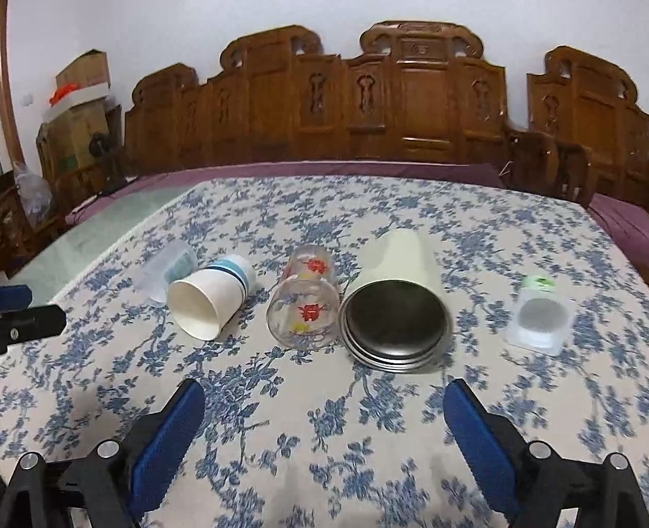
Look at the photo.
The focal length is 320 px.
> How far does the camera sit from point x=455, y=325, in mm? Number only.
296
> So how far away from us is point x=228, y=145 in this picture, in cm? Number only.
147.3
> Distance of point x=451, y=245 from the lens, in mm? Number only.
430
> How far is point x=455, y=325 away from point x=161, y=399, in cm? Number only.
29.5
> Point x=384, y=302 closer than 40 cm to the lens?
yes
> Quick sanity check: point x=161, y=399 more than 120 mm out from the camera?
yes
